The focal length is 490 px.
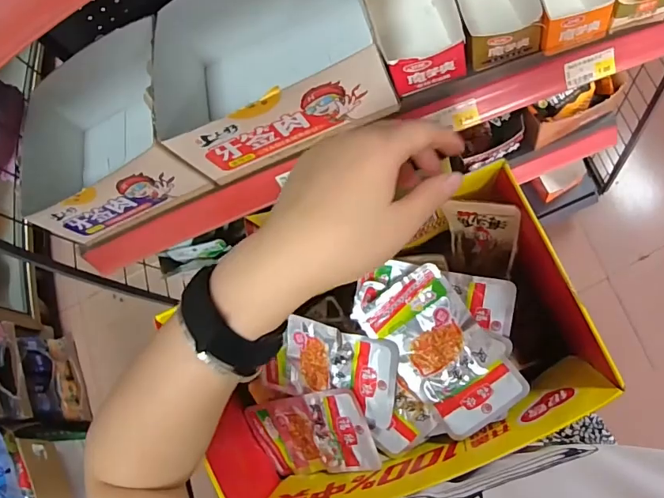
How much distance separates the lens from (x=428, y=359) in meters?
0.38

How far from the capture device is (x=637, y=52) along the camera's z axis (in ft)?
1.32

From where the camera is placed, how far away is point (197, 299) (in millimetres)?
255

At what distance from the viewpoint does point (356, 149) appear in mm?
252

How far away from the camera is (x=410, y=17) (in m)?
0.46

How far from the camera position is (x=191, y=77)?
48.6cm

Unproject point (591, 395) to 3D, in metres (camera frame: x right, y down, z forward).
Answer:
(0.183, 0.117, 0.315)

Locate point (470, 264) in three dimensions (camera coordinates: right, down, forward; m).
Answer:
(0.121, 0.015, 0.417)

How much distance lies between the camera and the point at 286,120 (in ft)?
1.35

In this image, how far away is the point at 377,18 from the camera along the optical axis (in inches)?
18.60

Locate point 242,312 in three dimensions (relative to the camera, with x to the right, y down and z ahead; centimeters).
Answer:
(-4.6, 3.3, 24.5)

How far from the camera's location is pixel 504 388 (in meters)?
0.36
